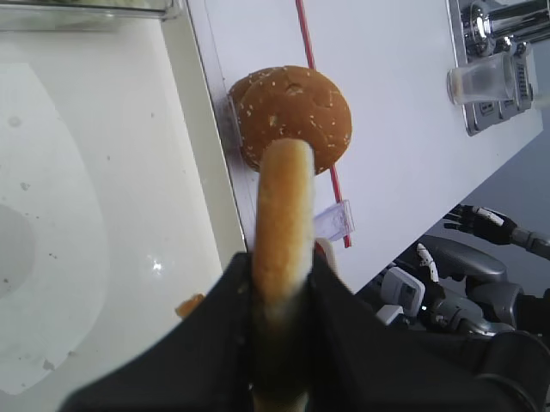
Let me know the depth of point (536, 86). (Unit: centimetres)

~151.6 centimeters.

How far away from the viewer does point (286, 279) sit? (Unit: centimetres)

~9.8 centimeters.

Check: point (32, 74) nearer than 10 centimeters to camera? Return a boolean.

False

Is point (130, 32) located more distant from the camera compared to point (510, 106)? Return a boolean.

False

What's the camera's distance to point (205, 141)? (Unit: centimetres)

~32.2 centimeters.

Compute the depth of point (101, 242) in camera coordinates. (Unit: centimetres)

~26.7 centimeters.

